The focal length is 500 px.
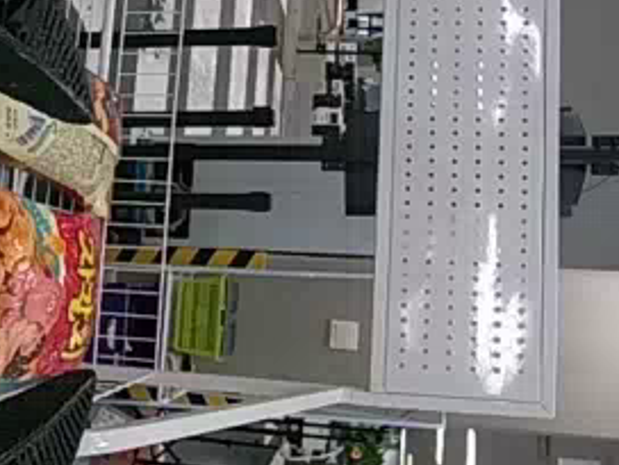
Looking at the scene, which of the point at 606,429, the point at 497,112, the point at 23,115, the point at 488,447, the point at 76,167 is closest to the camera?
the point at 23,115

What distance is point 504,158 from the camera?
55.7 centimetres

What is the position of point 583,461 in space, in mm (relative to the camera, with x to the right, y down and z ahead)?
(1591, 1331, 2884)

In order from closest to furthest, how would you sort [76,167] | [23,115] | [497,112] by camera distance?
[23,115] → [76,167] → [497,112]

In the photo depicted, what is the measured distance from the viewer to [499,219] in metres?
0.547

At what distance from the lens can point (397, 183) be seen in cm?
56.0

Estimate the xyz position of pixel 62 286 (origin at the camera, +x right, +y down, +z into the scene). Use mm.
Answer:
(-226, 49, 441)

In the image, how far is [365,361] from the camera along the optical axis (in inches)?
85.45

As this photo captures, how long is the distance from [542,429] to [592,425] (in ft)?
0.638

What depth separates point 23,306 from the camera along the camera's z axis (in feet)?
1.271

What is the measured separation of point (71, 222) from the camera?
0.469 m

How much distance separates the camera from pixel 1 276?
36.6 cm

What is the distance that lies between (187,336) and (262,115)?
0.925 metres

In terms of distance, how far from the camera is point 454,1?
581 mm

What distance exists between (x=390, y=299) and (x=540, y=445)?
3.009m

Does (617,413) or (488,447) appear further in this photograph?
(488,447)

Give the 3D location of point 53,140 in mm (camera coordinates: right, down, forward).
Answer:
(-242, -87, 457)

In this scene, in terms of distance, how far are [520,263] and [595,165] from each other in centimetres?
109.5

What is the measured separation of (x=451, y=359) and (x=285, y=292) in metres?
1.769

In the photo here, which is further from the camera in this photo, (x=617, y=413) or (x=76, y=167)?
(x=617, y=413)

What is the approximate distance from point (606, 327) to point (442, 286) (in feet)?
6.313

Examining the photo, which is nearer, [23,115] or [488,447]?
[23,115]

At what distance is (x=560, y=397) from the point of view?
2.081 m
